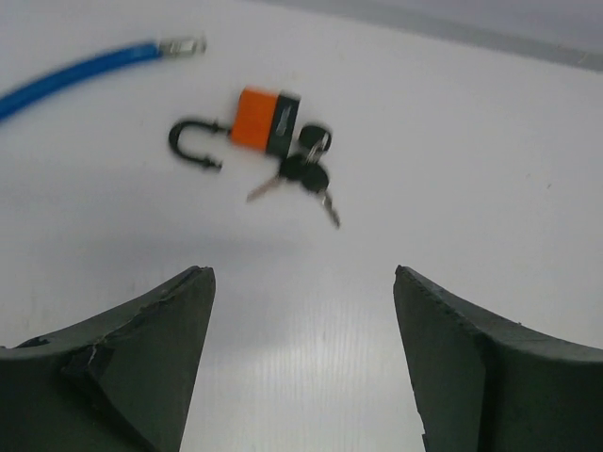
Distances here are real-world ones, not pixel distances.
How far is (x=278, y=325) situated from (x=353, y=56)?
0.223 metres

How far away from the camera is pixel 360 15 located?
315mm

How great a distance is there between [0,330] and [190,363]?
0.174 metres

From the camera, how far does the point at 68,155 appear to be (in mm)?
242

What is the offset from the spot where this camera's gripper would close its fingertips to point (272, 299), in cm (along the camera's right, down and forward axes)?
(-2.0, 3.1, 10.9)

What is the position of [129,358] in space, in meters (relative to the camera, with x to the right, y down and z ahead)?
(-0.038, 0.028, 0.080)

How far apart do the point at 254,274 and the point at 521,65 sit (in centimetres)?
31.6

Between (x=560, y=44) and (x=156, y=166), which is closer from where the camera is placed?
(x=156, y=166)

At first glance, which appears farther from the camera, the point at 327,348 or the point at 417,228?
the point at 417,228

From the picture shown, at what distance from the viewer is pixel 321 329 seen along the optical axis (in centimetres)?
26.3

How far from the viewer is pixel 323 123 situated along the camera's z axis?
288 millimetres

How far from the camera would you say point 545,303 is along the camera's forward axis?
0.311 m

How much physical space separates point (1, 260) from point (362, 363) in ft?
0.803

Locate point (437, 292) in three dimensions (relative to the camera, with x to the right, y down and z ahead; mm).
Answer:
(41, 19, 111)

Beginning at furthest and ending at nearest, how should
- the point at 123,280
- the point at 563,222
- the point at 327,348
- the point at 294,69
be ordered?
the point at 563,222
the point at 294,69
the point at 327,348
the point at 123,280

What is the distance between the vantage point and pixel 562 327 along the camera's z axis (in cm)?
31.1

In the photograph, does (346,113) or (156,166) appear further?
(346,113)

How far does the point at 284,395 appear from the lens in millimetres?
251

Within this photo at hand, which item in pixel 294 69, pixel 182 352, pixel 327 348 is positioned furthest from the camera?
pixel 294 69

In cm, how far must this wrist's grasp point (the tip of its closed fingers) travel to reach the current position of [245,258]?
11.6

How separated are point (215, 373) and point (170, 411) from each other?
147mm

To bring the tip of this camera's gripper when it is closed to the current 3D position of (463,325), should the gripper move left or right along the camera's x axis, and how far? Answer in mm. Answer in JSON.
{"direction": "right", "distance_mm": 38}

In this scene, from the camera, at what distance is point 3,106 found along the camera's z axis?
230 millimetres

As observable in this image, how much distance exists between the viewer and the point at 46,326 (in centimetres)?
22.4

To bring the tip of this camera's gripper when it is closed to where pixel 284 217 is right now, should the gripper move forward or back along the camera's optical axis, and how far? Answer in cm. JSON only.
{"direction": "forward", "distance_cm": 12.0}

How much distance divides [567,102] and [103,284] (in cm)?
43.0

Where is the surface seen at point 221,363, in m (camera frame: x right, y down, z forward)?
(-0.053, 0.089, 0.244)
